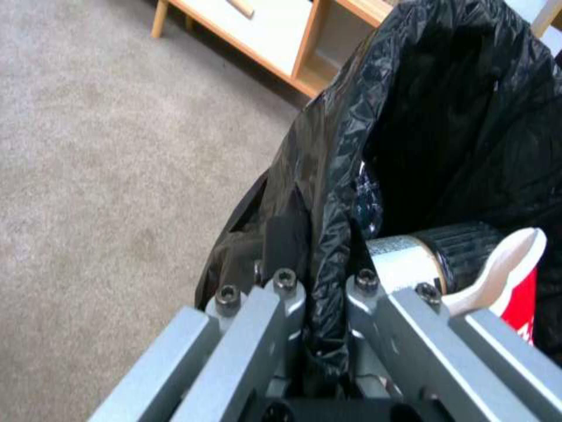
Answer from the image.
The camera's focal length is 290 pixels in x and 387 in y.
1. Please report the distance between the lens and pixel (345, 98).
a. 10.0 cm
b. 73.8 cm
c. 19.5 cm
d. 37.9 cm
a. 10.0 cm
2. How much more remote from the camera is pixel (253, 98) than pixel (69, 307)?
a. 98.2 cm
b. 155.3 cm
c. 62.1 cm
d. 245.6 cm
c. 62.1 cm
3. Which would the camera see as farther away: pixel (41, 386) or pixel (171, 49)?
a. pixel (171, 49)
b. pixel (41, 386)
a. pixel (171, 49)
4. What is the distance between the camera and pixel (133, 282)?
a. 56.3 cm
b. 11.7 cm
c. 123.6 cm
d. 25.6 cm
a. 56.3 cm
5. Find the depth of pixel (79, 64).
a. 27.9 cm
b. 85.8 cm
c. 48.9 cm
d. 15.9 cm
b. 85.8 cm
